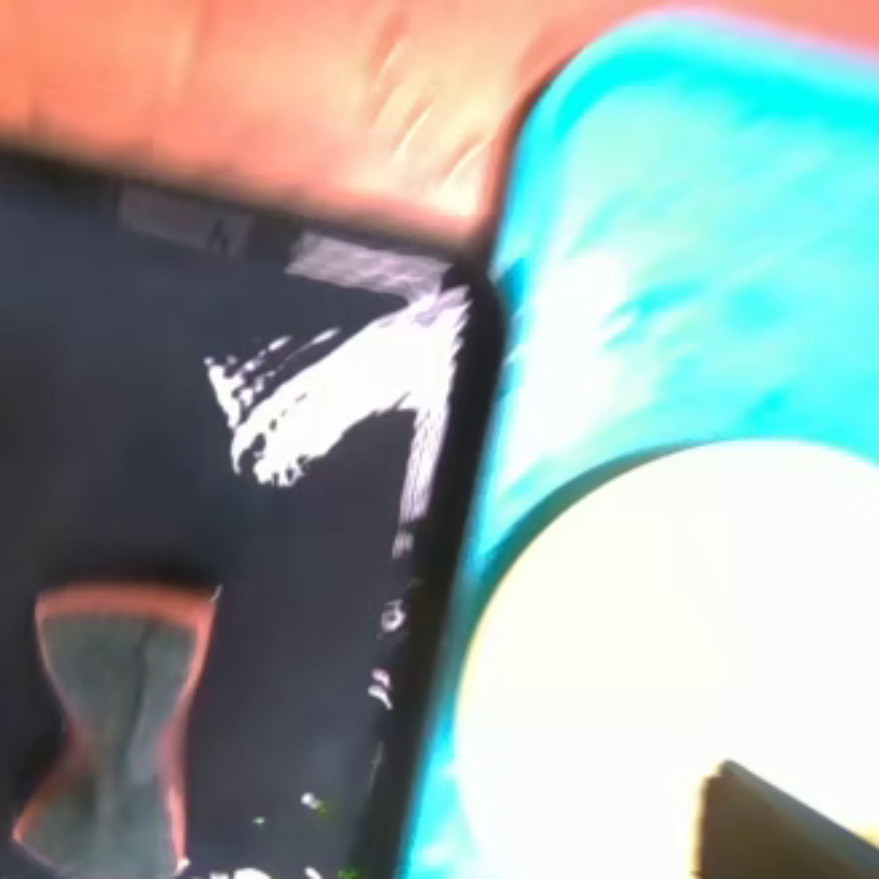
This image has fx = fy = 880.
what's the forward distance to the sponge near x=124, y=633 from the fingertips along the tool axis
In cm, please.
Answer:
15.7 cm
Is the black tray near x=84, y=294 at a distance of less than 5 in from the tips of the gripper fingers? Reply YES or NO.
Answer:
NO
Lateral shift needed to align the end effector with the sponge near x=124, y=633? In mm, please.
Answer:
left 64 mm
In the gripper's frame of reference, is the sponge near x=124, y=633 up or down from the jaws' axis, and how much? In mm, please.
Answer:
down 91 mm
